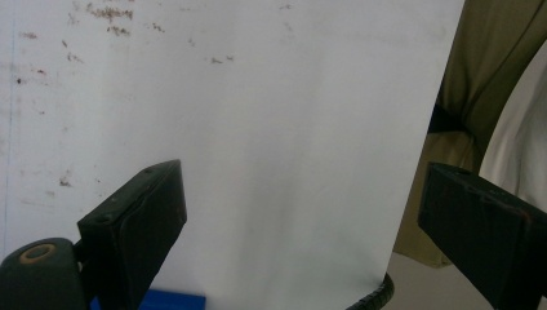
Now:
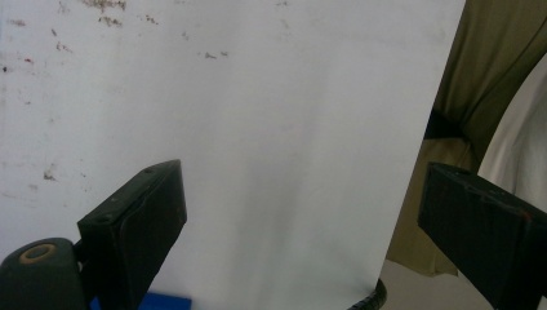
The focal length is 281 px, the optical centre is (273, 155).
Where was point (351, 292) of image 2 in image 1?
[360, 286]
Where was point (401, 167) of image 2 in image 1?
[405, 163]
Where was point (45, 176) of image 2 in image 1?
[61, 182]
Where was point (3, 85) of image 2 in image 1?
[17, 96]
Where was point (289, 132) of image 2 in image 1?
[295, 132]
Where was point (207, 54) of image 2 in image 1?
[213, 59]
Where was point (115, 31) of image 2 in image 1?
[123, 40]
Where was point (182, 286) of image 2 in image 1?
[196, 284]
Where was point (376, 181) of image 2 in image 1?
[381, 177]
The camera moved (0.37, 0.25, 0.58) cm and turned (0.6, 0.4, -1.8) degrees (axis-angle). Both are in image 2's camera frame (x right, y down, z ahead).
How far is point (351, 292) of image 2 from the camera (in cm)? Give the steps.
Match in image 1: (360, 286)
Lens distortion: small
With the camera's turn undone = (360, 286) rotated by (-0.6, -0.4, 1.8) degrees = (354, 292)
Parallax in x = 354 − 351 = 3 px, too small to triangulate
Estimated depth ≈ 22.1 cm
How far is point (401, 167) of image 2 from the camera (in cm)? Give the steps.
Match in image 1: (405, 163)
Lens distortion: small
With the camera's turn undone = (405, 163) rotated by (-0.6, -0.4, 1.8) degrees = (402, 170)
Parallax in y = 170 − 167 = 3 px, too small to triangulate
Estimated depth ≈ 20.8 cm
